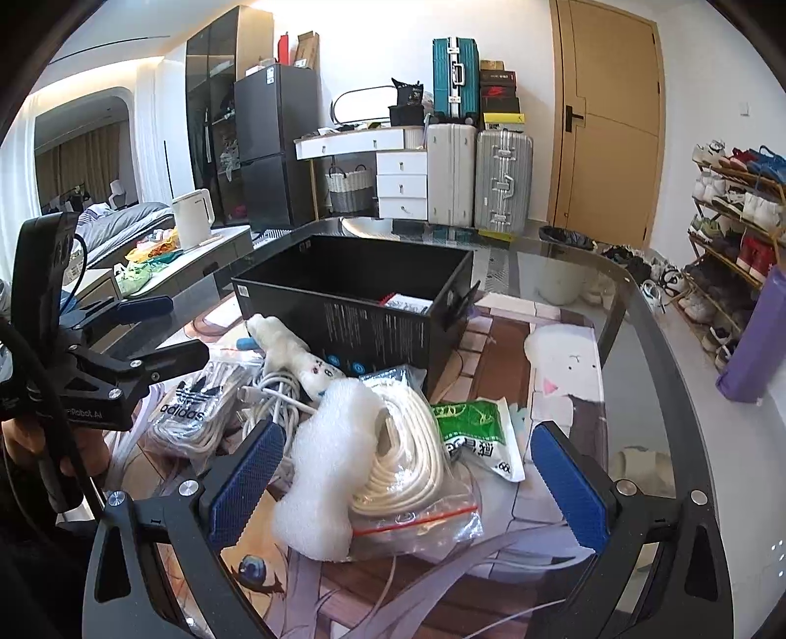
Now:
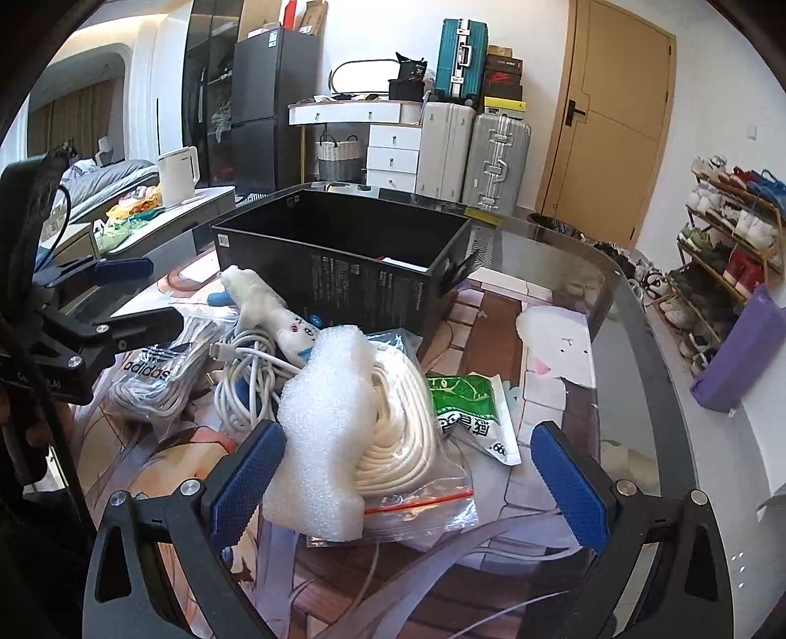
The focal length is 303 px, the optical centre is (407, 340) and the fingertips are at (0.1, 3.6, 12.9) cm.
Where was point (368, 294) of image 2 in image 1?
[377, 335]
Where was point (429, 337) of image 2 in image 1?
[438, 368]
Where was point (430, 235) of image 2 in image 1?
[435, 269]
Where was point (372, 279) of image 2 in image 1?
[379, 321]
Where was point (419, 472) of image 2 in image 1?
[428, 492]
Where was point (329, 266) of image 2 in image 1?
[340, 312]
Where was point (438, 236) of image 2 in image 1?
[442, 270]
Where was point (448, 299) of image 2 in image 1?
[456, 329]
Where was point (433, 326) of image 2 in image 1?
[442, 357]
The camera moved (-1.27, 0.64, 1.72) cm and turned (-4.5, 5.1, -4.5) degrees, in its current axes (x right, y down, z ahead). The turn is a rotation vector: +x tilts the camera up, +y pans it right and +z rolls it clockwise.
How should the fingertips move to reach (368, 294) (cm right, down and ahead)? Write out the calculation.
In image 1: (377, 335)
Lens distortion: small
With the camera's turn undone = (377, 335) rotated by (4.5, -5.1, 4.5) degrees = (351, 307)
Disparity in x = 351 - 368 = -17 px
Pixels from centre = 351 - 407 = -56 px
Depth = (focal length * move right - pixels from centre * move ahead) / disparity = (303 * (-1.27) - (-56) * 1.72) / (-17) = (-384.81 - (-96.32)) / (-17) = -288.49 / (-17) = 17.0 cm
Right of the camera = (x - centre x) * depth / focal length = (368 - 407) * 17.0 / 303 = -2.2 cm
Down from the camera = (y - centre y) * depth / focal length = (294 - 340) * 17.0 / 303 = -2.6 cm
From the fingertips = (right, down, depth) - fingertips = (-2.2, -2.6, 17.0) - (0.1, 3.6, 12.9) = (-2.3, -6.2, 4.1) cm
Between the fingers? no
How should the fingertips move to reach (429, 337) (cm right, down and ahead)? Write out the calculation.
In image 1: (438, 368)
Lens distortion: small
With the camera's turn undone = (438, 368) rotated by (4.5, -5.1, 4.5) degrees = (410, 345)
Disparity in x = 410 - 429 = -19 px
Pixels from centre = 410 - 407 = 3 px
Depth = (focal length * move right - pixels from centre * move ahead) / disparity = (303 * (-1.27) - 3 * 1.72) / (-19) = (-384.81 - 5.16) / (-19) = -389.97 / (-19) = 20.5 cm
Right of the camera = (x - centre x) * depth / focal length = (429 - 407) * 20.5 / 303 = 1.5 cm
Down from the camera = (y - centre y) * depth / focal length = (337 - 340) * 20.5 / 303 = -0.2 cm
From the fingertips = (right, down, depth) - fingertips = (1.5, -0.2, 20.5) - (0.1, 3.6, 12.9) = (1.4, -3.8, 7.6) cm
Between the fingers? no
